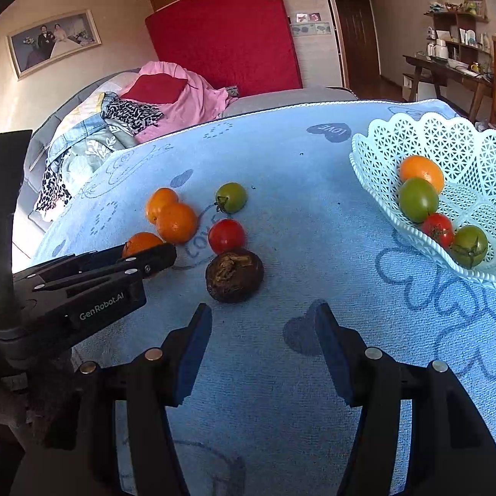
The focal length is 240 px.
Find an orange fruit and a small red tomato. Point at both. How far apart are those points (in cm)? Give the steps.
Orange fruit: pixel (415, 166), depth ≈ 15.8 cm
Small red tomato: pixel (226, 235), depth ≈ 17.4 cm
Gap in the image plane ≈ 16.7 cm
Depth gap = 17.4 − 15.8 = 1.6 cm
Total distance = √(gap in the image plane² + depth gap²) = √(16.7² + 1.6²) = 16.8 cm
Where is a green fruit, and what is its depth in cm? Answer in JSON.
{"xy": [417, 195], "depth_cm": 14.2}
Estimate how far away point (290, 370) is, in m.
0.12
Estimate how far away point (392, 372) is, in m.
0.06
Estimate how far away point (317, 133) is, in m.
0.29
